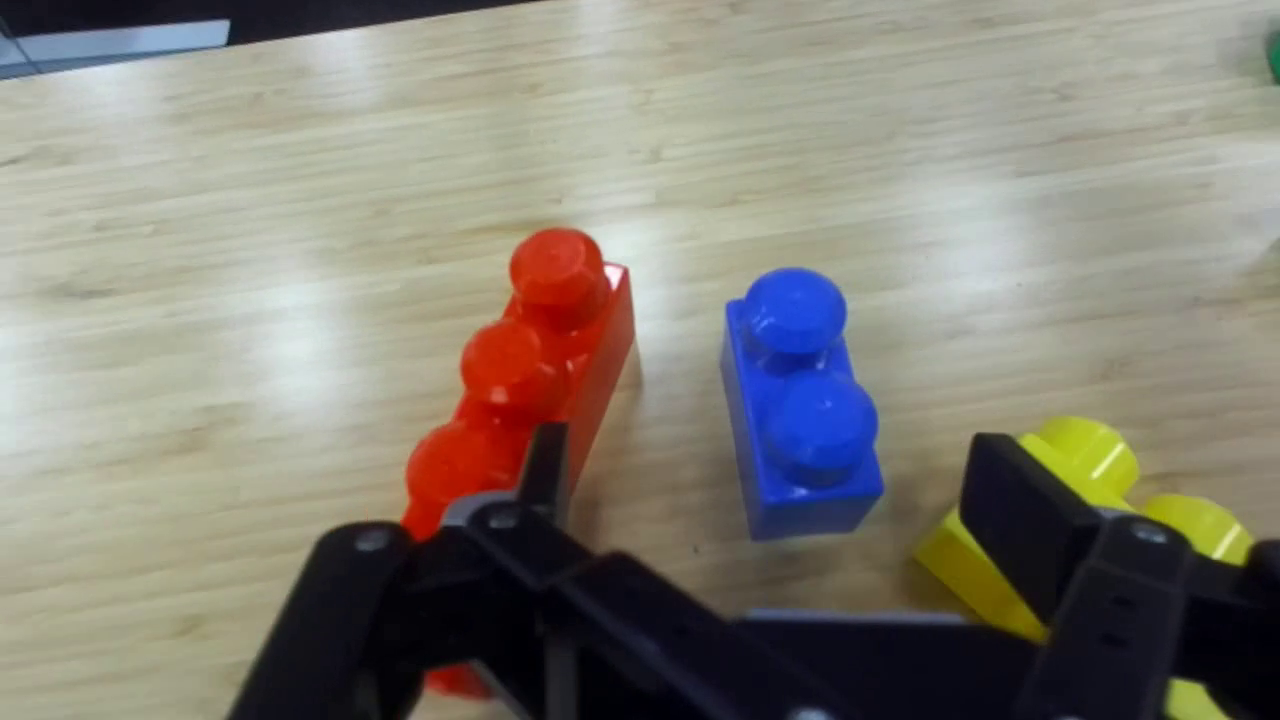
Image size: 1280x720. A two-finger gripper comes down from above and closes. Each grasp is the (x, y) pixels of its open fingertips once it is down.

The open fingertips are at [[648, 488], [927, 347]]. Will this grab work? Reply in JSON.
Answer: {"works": true}

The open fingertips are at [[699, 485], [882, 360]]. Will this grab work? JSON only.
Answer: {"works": true}

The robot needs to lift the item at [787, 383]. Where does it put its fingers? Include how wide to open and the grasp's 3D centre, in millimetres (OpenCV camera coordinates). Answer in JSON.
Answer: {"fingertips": [[694, 419], [891, 404]], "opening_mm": 53, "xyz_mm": [42, 13, 199]}

